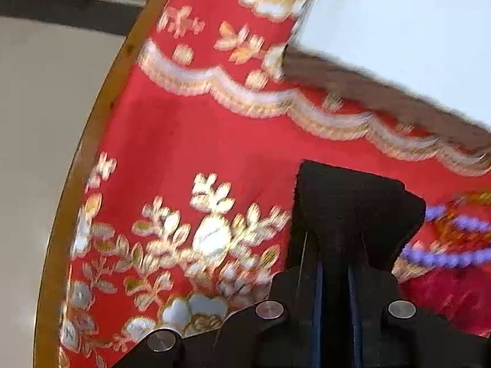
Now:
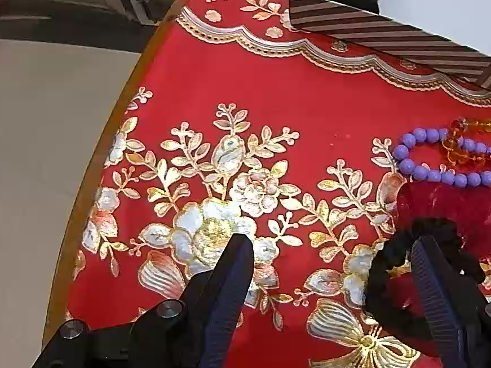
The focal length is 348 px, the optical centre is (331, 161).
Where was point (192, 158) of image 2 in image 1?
[170, 244]
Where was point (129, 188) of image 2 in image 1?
[104, 281]
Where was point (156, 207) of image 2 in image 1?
[137, 300]
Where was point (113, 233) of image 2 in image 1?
[93, 330]
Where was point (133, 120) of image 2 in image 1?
[96, 199]
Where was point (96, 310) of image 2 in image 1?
out of view
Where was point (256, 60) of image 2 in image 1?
[236, 120]
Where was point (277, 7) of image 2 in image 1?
[259, 44]
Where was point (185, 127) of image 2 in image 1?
[158, 204]
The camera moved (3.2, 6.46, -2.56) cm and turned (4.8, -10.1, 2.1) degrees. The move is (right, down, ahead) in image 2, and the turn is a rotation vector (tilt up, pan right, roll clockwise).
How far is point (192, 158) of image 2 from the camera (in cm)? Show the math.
Match in image 1: (170, 244)
Lens distortion: too large to triangulate
Depth by eye: about 20.4 cm
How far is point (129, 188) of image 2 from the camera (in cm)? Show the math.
Match in image 1: (104, 281)
Lens distortion: too large to triangulate
Depth by eye: about 18.8 cm
